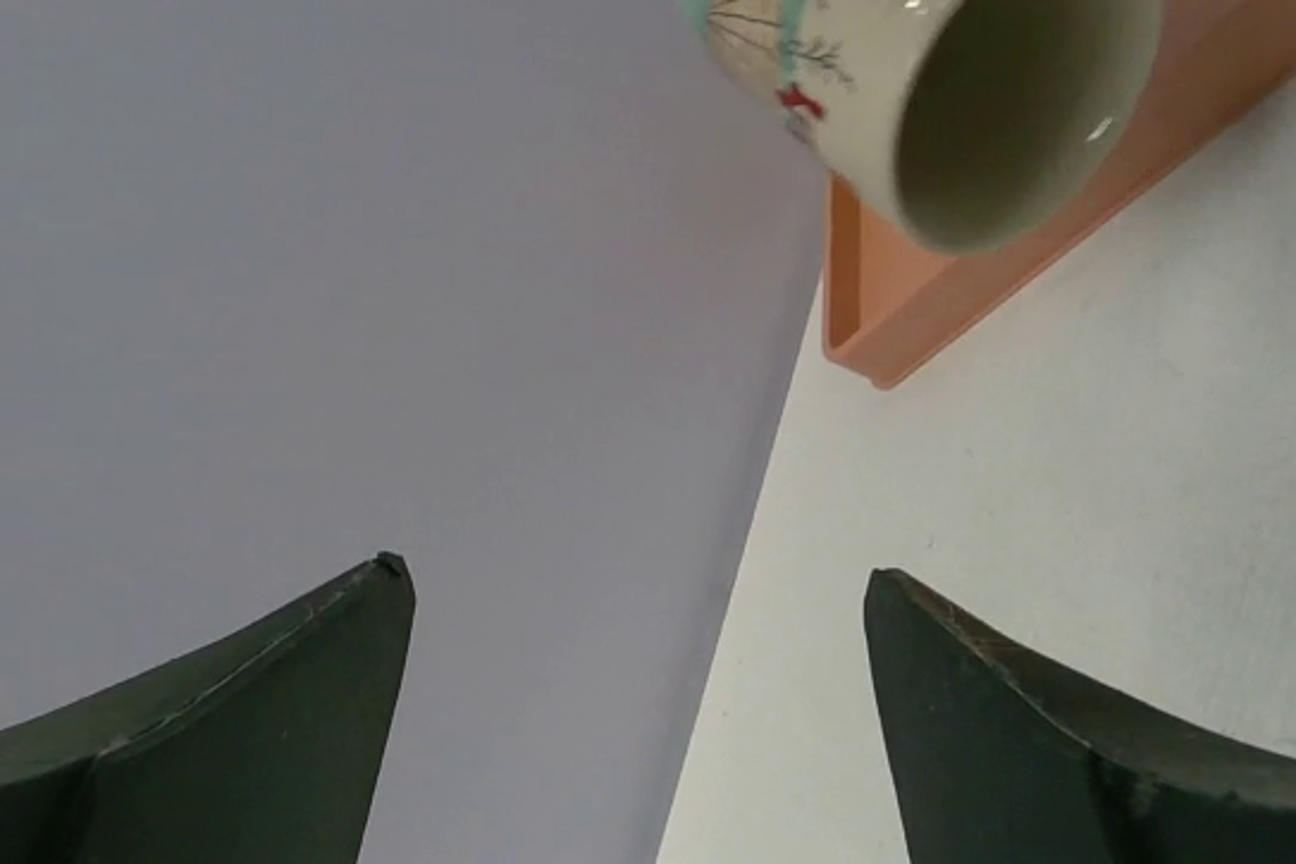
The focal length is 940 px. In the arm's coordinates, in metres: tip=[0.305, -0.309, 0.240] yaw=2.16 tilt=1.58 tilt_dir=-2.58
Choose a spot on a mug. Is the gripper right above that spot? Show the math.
Mug: pixel (958, 51)
Going straight down, the gripper lands: right of the image
Offset right in the image ≈ 0.030 m, after correcting for the viewing angle (in raw pixels, the point is left of the landing spot)
Offset up in the image ≈ 0.217 m
Image right, in the arm's axes = (cos(yaw), sin(yaw)) = (cos(2.16), sin(2.16)) = (-0.556, 0.831)
Image up, in the arm's axes = (-sin(yaw), cos(yaw)) = (-0.831, -0.556)
Move = offset right × image right + offset up × image up = 0.030 × (-0.556, 0.831) + 0.217 × (-0.831, -0.556) = (-0.197, -0.096) m
New position = tip + move = (0.305, -0.309) + (-0.197, -0.096) = (0.108, -0.405) m
Length of the move = √((-0.197)² + (-0.096)²) = 0.219 m
Lined up (within 0.02 m)? 0.219 ≥ 0.02, so no
